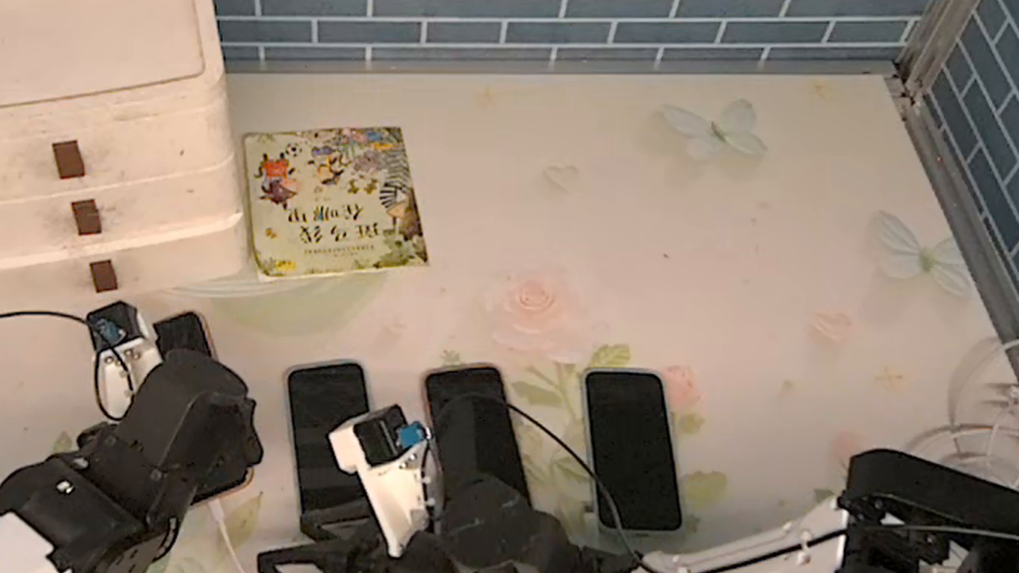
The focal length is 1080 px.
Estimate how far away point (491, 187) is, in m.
1.128
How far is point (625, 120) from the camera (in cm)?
119.2
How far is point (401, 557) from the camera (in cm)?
72.7
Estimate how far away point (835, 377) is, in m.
0.993
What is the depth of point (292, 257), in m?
1.061
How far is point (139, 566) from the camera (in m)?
0.622
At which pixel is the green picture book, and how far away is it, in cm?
(335, 199), 111.4 cm
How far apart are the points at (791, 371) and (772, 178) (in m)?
0.237
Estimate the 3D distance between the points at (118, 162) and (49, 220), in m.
0.091
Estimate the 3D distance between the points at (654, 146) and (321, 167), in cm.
36.1
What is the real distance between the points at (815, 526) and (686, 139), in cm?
68.8
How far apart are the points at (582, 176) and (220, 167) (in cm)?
40.8
